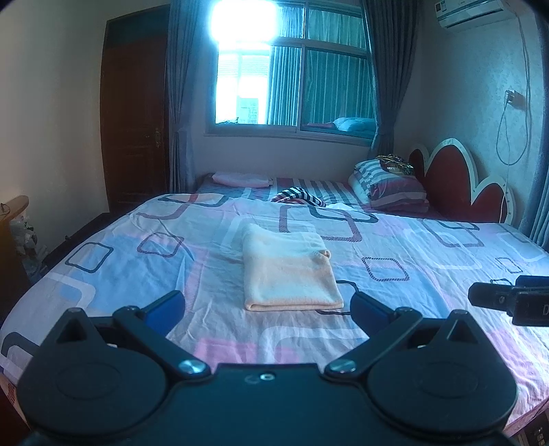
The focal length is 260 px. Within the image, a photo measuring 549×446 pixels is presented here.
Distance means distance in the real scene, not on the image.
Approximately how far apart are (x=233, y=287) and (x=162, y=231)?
0.303m

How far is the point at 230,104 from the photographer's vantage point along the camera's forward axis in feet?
7.502

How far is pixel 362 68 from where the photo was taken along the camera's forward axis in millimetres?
2005

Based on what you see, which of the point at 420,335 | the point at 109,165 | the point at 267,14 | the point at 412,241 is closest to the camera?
the point at 420,335

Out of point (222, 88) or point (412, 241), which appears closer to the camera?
point (412, 241)

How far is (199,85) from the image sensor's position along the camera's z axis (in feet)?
6.602

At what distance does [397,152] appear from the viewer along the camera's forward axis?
7.161 feet

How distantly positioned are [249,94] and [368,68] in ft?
3.900

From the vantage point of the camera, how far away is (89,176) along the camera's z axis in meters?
2.169

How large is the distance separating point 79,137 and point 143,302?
2.490 meters

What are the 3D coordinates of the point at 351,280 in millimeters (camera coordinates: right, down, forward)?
(182, 104, 536)

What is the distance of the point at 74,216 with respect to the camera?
2016mm

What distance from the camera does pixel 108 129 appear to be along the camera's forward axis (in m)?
2.152

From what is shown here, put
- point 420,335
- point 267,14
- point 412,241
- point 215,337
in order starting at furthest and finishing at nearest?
1. point 267,14
2. point 412,241
3. point 215,337
4. point 420,335

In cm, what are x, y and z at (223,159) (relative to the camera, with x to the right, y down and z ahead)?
(-42.5, -69.9, 230.8)

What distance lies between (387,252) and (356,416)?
691mm

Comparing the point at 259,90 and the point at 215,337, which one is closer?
the point at 215,337

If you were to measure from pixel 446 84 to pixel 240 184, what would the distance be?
2058mm

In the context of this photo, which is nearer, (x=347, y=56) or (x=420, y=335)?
(x=420, y=335)

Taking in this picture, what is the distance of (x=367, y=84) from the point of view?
208.7cm

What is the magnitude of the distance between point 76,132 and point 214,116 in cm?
143.7

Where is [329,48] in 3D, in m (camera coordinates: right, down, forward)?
(0.570, -1.724, 1.881)

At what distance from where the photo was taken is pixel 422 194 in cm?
162.6
